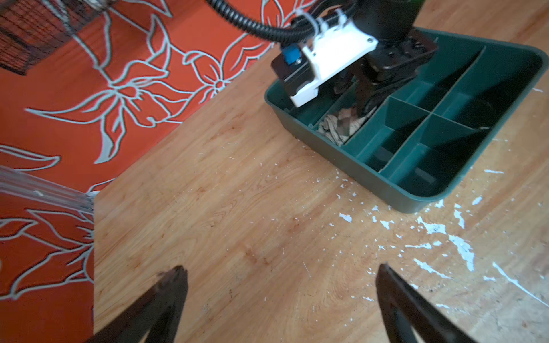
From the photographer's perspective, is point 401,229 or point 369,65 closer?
point 369,65

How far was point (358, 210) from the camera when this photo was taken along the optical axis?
29.3cm

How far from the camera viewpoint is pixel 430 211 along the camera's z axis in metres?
0.26

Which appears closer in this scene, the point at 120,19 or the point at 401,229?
the point at 401,229

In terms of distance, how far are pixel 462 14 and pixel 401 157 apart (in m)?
0.36

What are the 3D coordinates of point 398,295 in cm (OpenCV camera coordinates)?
(4.8, 4.9, 7.6)

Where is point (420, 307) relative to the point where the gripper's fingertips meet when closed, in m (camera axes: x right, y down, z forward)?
(0.050, -0.004, -0.027)

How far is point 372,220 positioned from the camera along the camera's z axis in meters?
0.28

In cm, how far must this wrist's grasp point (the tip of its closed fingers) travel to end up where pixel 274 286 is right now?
22.6

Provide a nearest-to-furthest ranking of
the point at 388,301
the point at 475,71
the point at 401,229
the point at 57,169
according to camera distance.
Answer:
the point at 388,301 < the point at 401,229 < the point at 475,71 < the point at 57,169

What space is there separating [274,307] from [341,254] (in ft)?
0.39

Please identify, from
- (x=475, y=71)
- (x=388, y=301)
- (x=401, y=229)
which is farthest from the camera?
(x=475, y=71)

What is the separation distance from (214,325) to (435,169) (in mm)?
397

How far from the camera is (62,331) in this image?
374 mm

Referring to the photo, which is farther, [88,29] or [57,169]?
[57,169]

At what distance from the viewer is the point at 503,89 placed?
10.68 inches

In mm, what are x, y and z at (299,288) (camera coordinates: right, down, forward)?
(30, 165, 274)

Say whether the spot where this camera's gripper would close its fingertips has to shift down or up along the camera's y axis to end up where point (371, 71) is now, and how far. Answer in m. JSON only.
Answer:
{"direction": "up", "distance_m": 0.140}

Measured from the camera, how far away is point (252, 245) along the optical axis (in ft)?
1.07

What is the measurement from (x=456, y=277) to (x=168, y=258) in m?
0.45

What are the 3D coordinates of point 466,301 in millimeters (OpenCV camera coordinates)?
(208, 142, 213)

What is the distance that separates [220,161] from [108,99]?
0.31 m

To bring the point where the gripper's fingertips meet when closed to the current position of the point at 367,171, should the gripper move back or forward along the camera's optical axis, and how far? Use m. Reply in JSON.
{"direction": "forward", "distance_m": 0.142}

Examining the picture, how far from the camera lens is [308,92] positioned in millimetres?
200

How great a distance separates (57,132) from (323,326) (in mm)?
666

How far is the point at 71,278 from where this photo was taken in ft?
1.43
